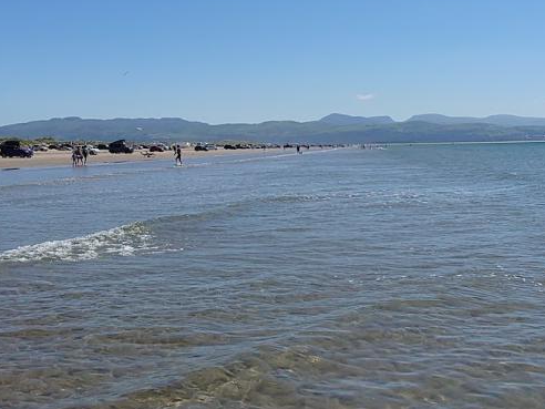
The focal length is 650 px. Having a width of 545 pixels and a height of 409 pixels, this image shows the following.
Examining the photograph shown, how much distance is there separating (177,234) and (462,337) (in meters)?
12.9

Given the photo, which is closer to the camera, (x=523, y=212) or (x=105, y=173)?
(x=523, y=212)

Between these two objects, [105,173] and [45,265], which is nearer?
[45,265]

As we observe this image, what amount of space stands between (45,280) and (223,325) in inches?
211

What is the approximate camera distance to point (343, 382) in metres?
8.44

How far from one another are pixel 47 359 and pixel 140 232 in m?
12.6

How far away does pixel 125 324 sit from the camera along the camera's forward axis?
36.3 feet

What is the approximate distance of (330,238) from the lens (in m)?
19.9

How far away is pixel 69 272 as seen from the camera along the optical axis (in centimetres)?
1541

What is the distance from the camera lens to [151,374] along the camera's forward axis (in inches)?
345

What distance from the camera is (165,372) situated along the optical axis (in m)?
8.80

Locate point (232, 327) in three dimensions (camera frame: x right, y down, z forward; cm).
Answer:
(-63, 190, 1072)

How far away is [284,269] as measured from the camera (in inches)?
597

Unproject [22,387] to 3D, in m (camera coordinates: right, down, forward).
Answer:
(-3.04, 2.18, 8.44)

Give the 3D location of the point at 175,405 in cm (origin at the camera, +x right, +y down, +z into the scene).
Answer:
(-109, 223, 783)

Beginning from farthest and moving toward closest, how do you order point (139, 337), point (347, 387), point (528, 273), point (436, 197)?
point (436, 197) > point (528, 273) > point (139, 337) > point (347, 387)

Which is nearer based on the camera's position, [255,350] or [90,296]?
[255,350]

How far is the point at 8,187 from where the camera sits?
42.2 meters

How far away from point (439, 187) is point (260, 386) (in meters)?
34.8

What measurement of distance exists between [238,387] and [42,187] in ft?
123

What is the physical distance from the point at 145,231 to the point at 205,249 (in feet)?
15.4

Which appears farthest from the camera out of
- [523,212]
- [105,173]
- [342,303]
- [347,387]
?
[105,173]

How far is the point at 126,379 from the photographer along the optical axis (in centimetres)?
861
